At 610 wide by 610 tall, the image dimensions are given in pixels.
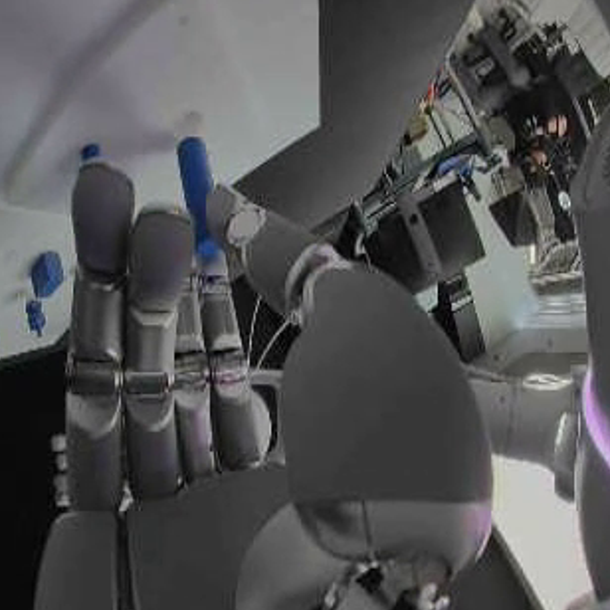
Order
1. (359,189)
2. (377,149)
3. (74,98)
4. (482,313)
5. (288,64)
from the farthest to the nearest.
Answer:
(482,313)
(359,189)
(377,149)
(288,64)
(74,98)

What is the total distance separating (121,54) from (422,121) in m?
1.316

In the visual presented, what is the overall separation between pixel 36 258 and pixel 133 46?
131 mm

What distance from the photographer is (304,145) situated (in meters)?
0.243

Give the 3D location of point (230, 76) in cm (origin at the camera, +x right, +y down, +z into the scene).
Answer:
(-3.5, -9.4, 11.3)

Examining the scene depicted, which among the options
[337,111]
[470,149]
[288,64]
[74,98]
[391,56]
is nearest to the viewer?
[74,98]

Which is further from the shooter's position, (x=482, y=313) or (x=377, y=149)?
(x=482, y=313)

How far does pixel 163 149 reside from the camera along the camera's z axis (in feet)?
0.412

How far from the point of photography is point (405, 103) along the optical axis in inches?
10.41

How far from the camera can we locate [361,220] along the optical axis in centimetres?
111.3

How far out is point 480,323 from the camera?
2.841 meters

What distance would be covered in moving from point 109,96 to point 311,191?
1.076 feet

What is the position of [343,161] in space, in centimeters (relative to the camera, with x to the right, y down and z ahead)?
(5.5, -15.4, 34.0)

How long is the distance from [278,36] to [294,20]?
1.0 cm

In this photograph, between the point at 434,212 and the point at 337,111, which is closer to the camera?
the point at 337,111

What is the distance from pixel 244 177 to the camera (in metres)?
0.233

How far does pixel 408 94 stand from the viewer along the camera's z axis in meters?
0.248

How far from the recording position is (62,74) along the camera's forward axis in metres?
0.054

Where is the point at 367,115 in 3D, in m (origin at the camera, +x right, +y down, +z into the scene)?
(0.069, -0.157, 0.252)

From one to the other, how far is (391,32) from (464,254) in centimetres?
109.8

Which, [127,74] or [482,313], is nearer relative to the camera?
[127,74]

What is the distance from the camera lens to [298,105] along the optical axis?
0.568 ft

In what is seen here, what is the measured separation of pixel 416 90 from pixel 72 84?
30.3 centimetres
